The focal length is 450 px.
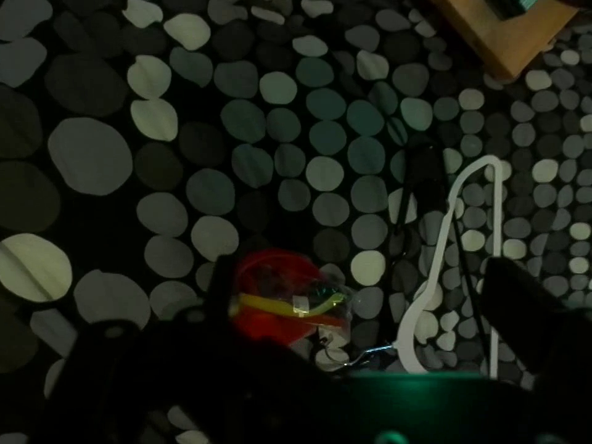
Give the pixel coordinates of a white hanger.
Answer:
[435,271]

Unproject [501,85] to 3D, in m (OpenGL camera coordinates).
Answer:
(0.243, 0.162, -0.549)

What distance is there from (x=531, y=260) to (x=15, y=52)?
25.72 inches

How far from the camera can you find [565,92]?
561mm

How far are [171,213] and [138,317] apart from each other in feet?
0.422

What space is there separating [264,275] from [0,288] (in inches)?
11.33

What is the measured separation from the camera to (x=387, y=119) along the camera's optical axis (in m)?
0.526

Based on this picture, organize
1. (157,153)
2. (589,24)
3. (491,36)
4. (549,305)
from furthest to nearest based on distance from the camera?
(589,24) > (491,36) > (157,153) > (549,305)

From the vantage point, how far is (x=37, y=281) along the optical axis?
0.486 metres

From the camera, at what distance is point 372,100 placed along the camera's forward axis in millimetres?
526

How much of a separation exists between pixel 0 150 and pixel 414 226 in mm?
460

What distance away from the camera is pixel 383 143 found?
1.710ft

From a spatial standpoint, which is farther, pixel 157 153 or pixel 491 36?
pixel 491 36

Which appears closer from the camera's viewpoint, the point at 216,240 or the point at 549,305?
the point at 549,305

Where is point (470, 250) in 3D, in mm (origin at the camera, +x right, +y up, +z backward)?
(215, -35, -570)

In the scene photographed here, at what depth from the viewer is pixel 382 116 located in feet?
1.718

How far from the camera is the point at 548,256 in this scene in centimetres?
58.8

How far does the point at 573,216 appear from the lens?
58.2cm
